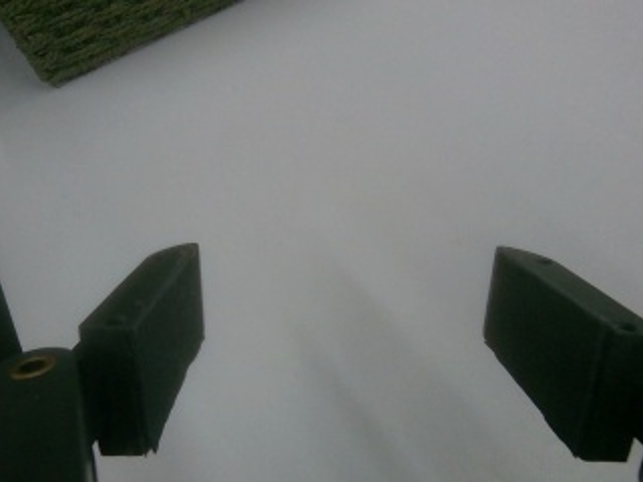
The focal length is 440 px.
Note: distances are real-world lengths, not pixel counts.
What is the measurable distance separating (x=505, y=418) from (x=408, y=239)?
0.088 metres

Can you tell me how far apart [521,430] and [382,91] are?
0.665ft

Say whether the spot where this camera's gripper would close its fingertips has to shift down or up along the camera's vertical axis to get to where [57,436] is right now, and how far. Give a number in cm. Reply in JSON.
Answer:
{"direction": "down", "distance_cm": 1.8}

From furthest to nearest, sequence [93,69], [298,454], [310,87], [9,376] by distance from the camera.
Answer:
[93,69] > [310,87] > [298,454] > [9,376]

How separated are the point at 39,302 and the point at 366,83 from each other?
0.227 metres

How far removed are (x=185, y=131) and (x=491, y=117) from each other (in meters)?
0.184

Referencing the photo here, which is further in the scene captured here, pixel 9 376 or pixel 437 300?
pixel 437 300

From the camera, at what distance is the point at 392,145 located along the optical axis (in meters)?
0.251

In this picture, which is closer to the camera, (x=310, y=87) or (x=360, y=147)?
(x=360, y=147)

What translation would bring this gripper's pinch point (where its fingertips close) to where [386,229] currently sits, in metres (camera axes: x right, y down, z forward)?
(0.028, -0.012, 0.108)

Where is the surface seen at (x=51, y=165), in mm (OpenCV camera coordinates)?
(-167, -47, 262)

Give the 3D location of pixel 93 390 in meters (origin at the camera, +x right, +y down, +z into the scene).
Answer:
(-0.037, 0.024, 0.068)

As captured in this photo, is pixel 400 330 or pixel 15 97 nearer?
pixel 400 330

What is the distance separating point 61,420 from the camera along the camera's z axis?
0.055 m

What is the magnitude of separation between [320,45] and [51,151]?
0.635ft

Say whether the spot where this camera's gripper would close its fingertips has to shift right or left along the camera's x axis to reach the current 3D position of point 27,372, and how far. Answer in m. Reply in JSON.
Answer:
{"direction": "left", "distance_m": 0.050}

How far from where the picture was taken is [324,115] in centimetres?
26.9

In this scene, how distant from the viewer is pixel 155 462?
16.9cm

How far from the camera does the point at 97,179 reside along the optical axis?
25.3cm

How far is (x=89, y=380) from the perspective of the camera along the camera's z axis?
68 millimetres

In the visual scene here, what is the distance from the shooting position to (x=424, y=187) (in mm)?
233

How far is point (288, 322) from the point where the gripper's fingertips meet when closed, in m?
0.092

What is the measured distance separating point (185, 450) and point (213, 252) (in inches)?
3.64

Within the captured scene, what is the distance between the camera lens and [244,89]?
28.9cm

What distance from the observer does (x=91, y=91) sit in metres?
0.299

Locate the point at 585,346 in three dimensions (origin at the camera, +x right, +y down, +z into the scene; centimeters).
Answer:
(4.3, 1.7, 7.2)

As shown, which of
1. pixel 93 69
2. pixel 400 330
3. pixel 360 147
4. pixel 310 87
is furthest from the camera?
pixel 93 69
